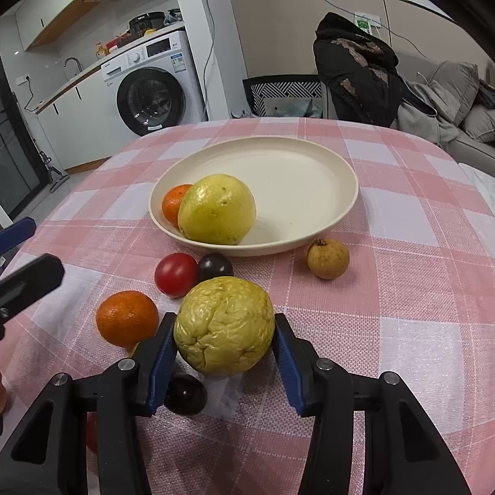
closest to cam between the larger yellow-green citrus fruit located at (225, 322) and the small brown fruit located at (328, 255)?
The larger yellow-green citrus fruit
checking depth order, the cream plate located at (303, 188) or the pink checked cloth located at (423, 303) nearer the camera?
The pink checked cloth
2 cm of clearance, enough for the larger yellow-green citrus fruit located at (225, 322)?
No
